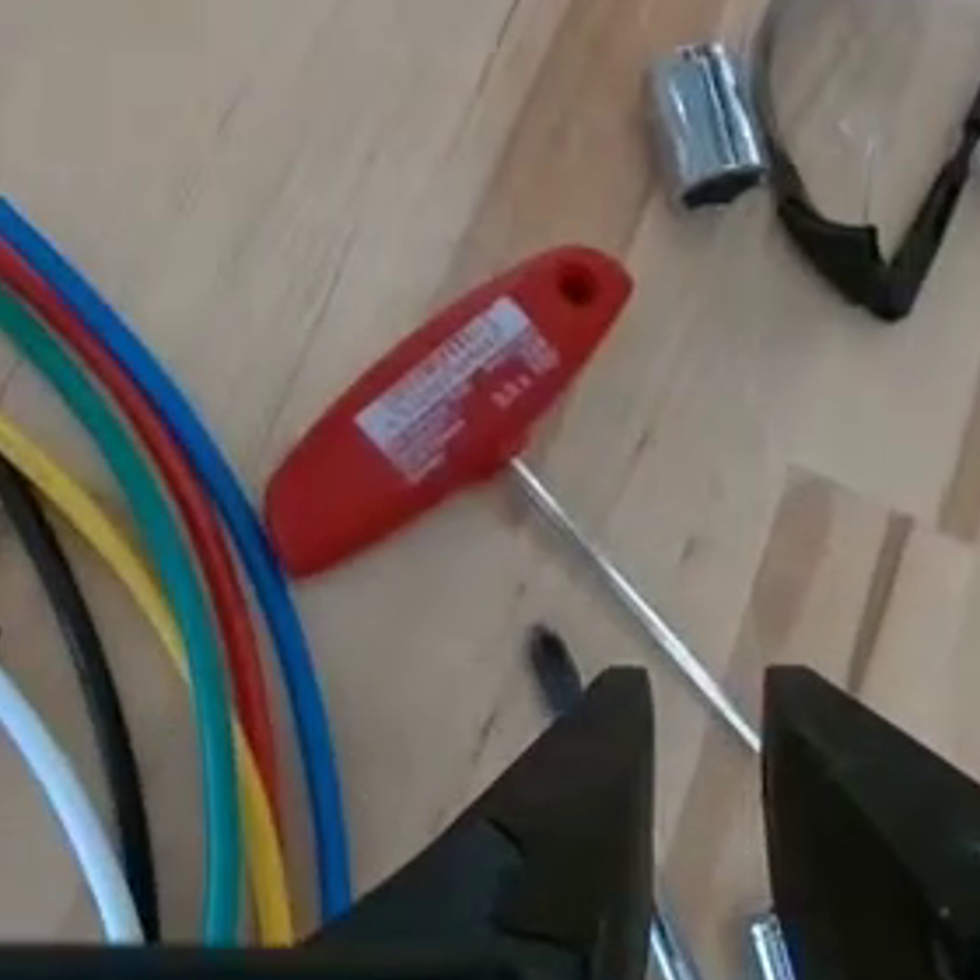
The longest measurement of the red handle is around 3 inches.
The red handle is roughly 1 inch across.
